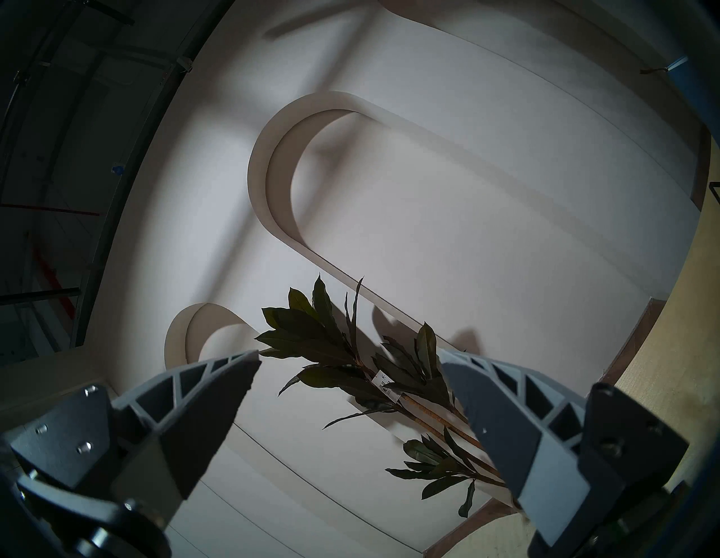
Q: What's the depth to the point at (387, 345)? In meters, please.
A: Approximately 1.11 m.
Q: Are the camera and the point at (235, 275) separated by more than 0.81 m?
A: Yes.
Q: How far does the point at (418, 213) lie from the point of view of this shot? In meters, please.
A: Approximately 1.38 m.
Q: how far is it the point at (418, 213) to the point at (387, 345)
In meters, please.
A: Approximately 0.69 m.
